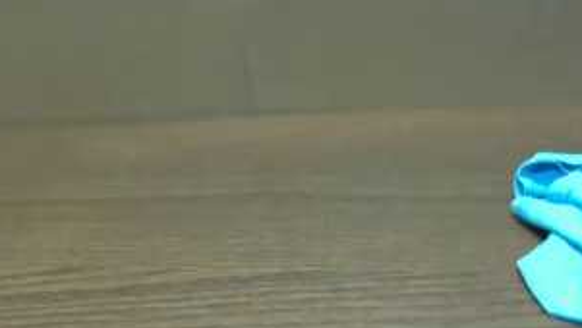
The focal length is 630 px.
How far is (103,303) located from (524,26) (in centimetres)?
42.9

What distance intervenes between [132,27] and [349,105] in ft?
0.748

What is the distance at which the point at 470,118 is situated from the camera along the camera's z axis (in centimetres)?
59.3

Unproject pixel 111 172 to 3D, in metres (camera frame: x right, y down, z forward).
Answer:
(-0.163, 0.008, 0.554)

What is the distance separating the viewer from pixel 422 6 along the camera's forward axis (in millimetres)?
575

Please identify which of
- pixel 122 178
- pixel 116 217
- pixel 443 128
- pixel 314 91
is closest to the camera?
pixel 116 217

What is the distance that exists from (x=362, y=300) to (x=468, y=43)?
0.303m

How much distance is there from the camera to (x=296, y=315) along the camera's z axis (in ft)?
1.232

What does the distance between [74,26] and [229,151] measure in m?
0.210

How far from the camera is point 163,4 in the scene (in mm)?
592

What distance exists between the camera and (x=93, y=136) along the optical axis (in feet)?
2.058

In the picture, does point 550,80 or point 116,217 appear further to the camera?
point 550,80

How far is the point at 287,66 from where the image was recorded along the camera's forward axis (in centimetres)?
61.4

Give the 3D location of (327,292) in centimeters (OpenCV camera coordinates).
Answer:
(2.1, 7.8, 39.2)

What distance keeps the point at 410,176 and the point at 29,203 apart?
1.037 feet

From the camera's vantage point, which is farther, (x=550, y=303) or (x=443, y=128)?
(x=443, y=128)

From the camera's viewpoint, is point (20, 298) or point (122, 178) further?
point (122, 178)

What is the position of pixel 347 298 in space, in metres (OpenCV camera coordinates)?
(0.032, 0.081, 0.387)

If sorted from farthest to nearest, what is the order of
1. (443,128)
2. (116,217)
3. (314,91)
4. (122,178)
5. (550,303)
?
1. (314,91)
2. (443,128)
3. (122,178)
4. (116,217)
5. (550,303)

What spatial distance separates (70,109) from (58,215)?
0.198m

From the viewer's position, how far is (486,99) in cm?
61.3

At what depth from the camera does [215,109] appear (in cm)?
64.3

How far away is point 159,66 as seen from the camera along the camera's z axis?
2.049 ft
